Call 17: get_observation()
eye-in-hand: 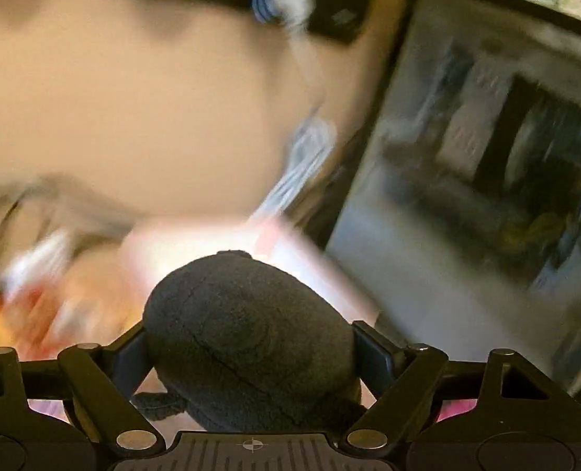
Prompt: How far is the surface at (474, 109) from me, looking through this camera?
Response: Approximately 15.2 in

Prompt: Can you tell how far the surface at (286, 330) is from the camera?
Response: Approximately 4.6 in

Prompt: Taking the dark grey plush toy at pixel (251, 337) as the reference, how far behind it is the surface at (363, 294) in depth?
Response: Approximately 15.4 in

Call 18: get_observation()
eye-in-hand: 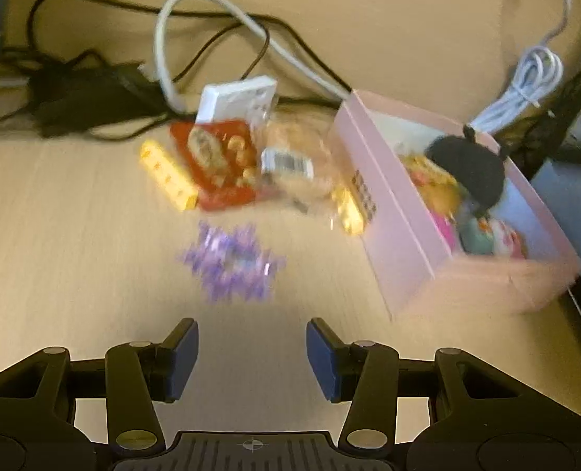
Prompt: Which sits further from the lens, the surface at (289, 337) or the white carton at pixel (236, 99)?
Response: The white carton at pixel (236, 99)

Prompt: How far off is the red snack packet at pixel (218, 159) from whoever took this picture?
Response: Approximately 10.6 in

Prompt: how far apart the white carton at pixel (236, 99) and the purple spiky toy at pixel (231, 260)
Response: Approximately 5.4 in

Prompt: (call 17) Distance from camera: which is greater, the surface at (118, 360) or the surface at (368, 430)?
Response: The surface at (118, 360)

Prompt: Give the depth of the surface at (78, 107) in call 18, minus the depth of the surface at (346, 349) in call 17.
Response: 5.3 in

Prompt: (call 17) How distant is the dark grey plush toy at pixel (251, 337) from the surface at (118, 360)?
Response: Approximately 1.5 in

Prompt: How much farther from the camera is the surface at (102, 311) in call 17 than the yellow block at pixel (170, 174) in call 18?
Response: 2.5 in

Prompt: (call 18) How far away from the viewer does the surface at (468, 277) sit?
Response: Approximately 9.5 in

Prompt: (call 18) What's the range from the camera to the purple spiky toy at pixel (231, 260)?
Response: Approximately 9.4 in

